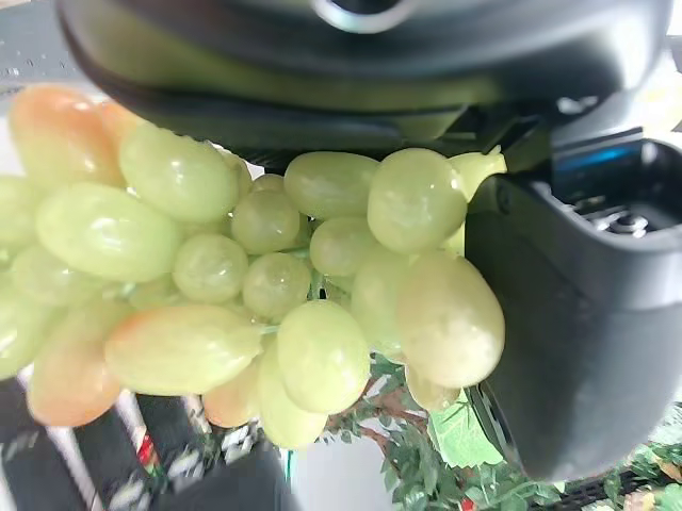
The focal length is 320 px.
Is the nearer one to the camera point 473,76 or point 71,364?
point 473,76

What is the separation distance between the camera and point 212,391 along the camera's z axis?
0.277ft

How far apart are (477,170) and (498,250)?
0.020m

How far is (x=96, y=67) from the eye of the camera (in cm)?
4.8

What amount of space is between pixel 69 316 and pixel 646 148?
4.76 inches

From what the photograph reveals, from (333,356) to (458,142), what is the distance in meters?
0.051

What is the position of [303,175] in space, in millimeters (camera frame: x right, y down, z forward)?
(-13, -22, 79)

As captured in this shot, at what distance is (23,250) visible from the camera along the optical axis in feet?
0.247

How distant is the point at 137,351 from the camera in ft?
0.240

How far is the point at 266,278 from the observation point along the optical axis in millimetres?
82

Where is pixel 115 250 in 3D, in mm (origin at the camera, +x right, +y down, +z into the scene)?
(-55, -3, 73)

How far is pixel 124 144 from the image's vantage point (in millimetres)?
72

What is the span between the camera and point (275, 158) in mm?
82

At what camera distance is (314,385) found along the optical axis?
70mm

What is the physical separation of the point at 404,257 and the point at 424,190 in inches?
0.61

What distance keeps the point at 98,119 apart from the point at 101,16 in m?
0.046

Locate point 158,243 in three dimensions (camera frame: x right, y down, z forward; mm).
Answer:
(-48, -5, 78)

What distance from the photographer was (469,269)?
0.065m

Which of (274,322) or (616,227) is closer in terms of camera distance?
(616,227)

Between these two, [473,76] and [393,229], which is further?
[393,229]
